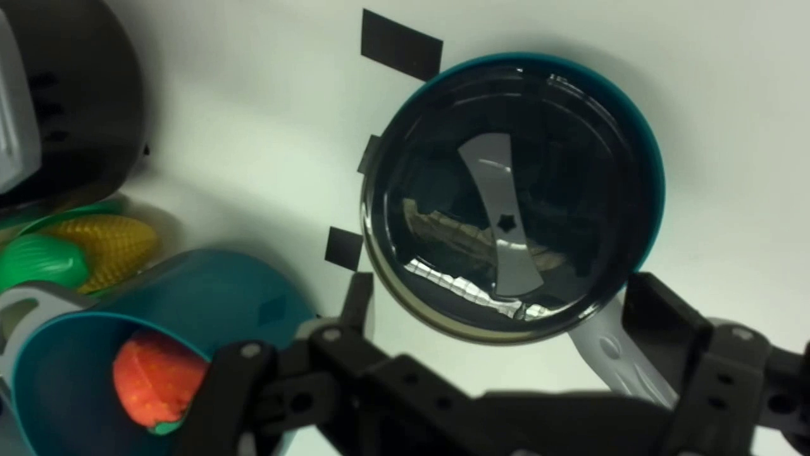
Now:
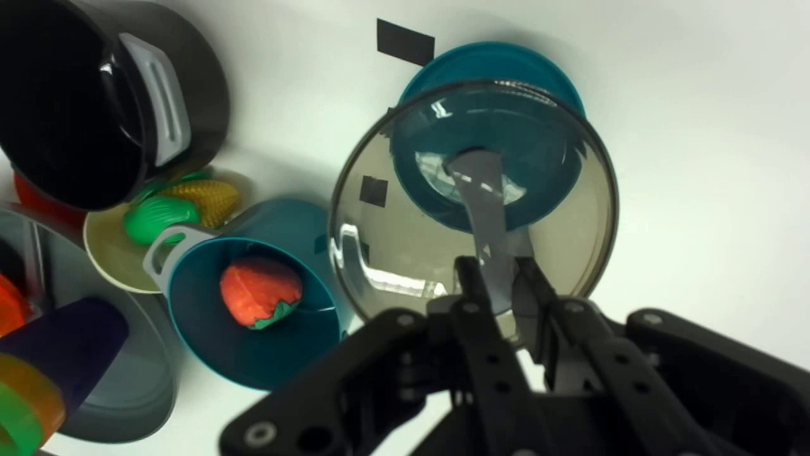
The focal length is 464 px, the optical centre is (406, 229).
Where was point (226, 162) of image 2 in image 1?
[144, 192]
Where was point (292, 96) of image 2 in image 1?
[238, 110]
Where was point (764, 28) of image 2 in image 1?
out of view
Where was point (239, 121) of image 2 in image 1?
[165, 139]
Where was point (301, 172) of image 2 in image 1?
[245, 215]
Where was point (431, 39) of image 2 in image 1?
[438, 43]
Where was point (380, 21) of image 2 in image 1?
[366, 13]
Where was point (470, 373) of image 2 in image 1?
on the gripper
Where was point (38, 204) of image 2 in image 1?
out of view
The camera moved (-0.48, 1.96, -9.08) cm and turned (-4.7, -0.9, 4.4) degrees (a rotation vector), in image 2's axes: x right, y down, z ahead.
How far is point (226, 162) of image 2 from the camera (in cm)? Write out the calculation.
Match in image 1: (144, 192)
Lens distortion: small
Without the rotation = (144, 192) rotated by (4.7, 0.9, -4.4) degrees = (148, 174)
Parallax in x = 148 - 226 = -78 px
Pixels from centre = 148 - 406 = -258 px
Depth = (focal length × move right - pixels from centre × move ahead) / parallax = (464 × (-0.48) - (-258) × (-9.08)) / (-78) = (-222.72 - 2342.64) / (-78) = -2565.36 / (-78) = 32.9 cm
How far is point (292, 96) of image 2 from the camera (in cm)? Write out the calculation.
Match in image 1: (238, 110)
Lens distortion: small
Without the rotation = (238, 110) rotated by (4.7, 0.9, -4.4) degrees = (232, 83)
Parallax in x = 232 - 292 = -60 px
Pixels from centre = 232 - 406 = -174 px
Depth = (focal length × move right - pixels from centre × move ahead) / parallax = (464 × (-0.48) - (-174) × (-9.08)) / (-60) = (-222.72 - 1579.92) / (-60) = -1802.64 / (-60) = 30.0 cm
